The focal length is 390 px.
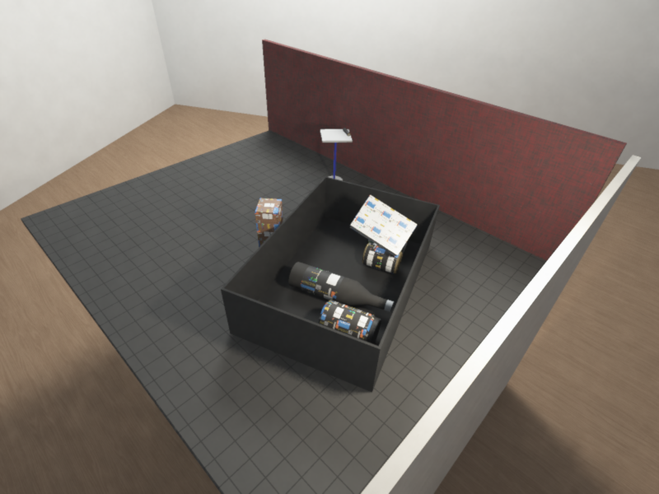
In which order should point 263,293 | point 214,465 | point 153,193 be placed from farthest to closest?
point 153,193, point 263,293, point 214,465

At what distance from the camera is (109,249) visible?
4.212 feet

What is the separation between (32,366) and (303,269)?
1.43 metres

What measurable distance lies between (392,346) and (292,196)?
77.8 centimetres

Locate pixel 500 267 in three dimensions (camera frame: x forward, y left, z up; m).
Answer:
(1.268, -0.556, -0.068)

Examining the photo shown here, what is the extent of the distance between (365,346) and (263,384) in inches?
11.03

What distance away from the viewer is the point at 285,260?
1227 millimetres

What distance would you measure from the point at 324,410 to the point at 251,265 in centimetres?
40.3

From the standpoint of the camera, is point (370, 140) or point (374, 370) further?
point (370, 140)

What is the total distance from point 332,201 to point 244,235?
0.33 m

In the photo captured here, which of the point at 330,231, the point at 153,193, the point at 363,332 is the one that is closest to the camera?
the point at 363,332

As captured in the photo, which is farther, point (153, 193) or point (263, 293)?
point (153, 193)

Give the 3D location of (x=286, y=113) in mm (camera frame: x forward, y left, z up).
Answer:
(1896, 210, 651)

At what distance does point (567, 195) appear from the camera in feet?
3.81

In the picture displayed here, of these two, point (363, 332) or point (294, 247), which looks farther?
point (294, 247)

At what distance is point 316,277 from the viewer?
3.615 feet

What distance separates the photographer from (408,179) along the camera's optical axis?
1.55 metres

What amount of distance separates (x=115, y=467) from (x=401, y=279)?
48.38 inches

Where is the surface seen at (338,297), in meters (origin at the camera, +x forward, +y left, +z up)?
(1.083, -0.024, -0.141)

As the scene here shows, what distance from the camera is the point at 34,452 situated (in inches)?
56.54

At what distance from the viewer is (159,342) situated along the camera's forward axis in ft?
3.31

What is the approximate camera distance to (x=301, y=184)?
1632mm

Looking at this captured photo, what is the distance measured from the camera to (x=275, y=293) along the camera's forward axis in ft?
3.77
